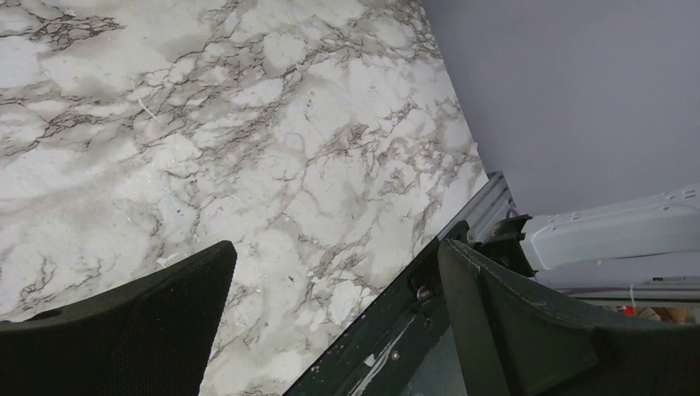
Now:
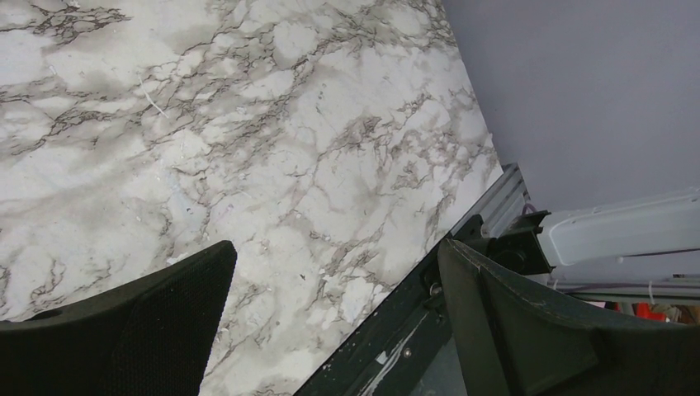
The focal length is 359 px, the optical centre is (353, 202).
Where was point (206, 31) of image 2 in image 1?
[198, 40]
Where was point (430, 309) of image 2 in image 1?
[417, 313]
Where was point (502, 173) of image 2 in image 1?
[487, 181]
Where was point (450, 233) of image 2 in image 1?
[437, 238]
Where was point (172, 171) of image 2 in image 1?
[163, 173]
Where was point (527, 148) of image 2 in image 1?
[510, 157]
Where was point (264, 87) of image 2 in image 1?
[254, 94]
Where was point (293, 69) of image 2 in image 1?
[282, 78]
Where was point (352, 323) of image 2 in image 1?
[340, 325]
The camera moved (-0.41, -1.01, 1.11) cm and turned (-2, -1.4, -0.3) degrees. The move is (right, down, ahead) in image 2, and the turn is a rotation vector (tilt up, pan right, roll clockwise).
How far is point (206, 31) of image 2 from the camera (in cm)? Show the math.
In image 1: (198, 40)
Lens distortion: small
Corrected for the turn = (198, 40) rotated by (2, 1.4, 0.3) degrees = (207, 26)
Shift in y = 26 - 31 = -5 px, too small to triangulate
Depth by eye ~ 34.8 cm
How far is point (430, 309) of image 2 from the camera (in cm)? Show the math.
In image 1: (417, 313)
Lens distortion: small
Corrected for the turn = (417, 313) rotated by (2, 1.4, 0.3) degrees = (425, 300)
Shift in y = 300 - 309 = -9 px, too small to triangulate
Depth by eye ~ 50.9 cm
